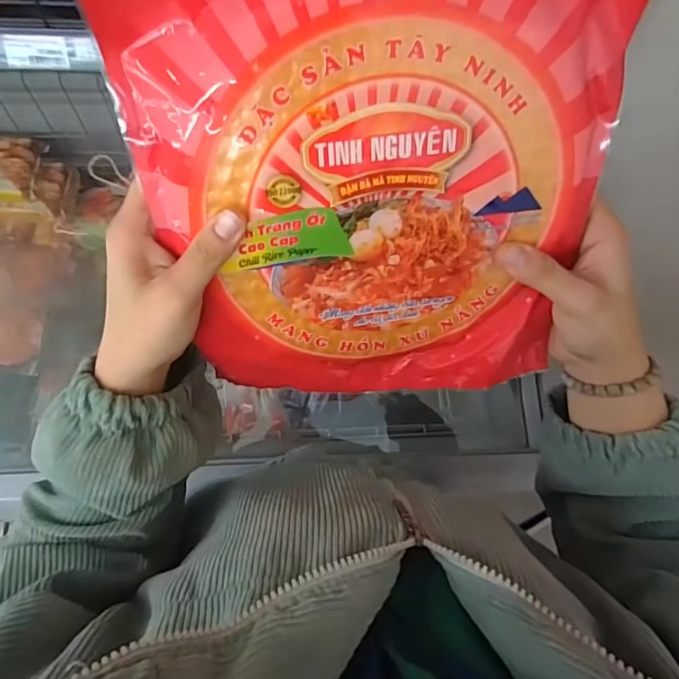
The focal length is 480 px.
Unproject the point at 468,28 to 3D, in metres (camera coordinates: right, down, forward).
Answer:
(0.058, -0.141, 0.205)

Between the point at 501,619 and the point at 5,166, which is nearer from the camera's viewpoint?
the point at 501,619

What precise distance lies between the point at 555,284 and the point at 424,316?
0.08 meters

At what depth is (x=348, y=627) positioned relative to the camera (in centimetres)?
22.2

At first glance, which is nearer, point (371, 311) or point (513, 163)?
point (513, 163)

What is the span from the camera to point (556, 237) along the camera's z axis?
0.28m

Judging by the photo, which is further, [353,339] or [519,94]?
[353,339]

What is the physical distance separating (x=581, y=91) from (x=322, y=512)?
0.27 metres

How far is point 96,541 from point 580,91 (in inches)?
15.03

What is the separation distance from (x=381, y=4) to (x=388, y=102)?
0.04m

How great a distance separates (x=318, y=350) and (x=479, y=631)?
0.16 metres

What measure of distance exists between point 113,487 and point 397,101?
0.26 m

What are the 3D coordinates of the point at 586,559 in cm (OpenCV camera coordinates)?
(18.3, 16.0, 38.9)

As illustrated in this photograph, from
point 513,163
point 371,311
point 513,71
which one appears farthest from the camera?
point 371,311

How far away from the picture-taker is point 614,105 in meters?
0.24

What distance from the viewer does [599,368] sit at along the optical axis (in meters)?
0.32

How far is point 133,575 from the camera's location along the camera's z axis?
1.030 ft

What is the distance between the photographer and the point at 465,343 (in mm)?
323

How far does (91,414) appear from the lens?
0.874ft

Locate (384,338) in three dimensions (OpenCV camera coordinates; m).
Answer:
(0.028, -0.003, 0.310)

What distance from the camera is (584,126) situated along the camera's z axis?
9.58 inches

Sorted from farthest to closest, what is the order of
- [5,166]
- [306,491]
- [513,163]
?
[5,166], [306,491], [513,163]

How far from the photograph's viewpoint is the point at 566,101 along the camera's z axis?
0.23 m
